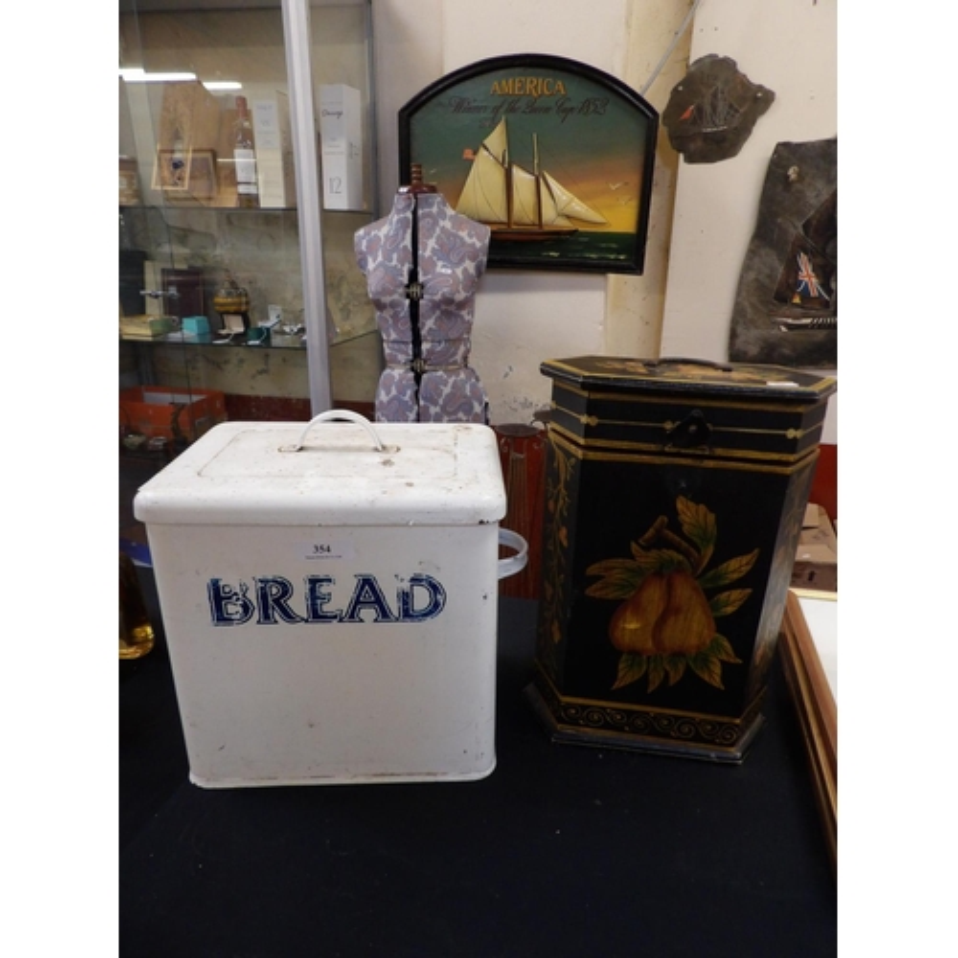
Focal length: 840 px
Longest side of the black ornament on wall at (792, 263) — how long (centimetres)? I'd guess 61.5 centimetres.
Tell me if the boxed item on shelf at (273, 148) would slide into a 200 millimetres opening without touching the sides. yes
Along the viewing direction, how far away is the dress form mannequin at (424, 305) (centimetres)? Somewhere near 204.6 centimetres.
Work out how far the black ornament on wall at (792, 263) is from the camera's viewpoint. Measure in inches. Roughly 91.4 inches from the viewpoint.
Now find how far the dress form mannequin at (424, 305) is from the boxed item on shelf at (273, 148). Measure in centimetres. About 62.2 centimetres, straight-line.
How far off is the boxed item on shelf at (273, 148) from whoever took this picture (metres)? Its depth is about 2.204 metres.
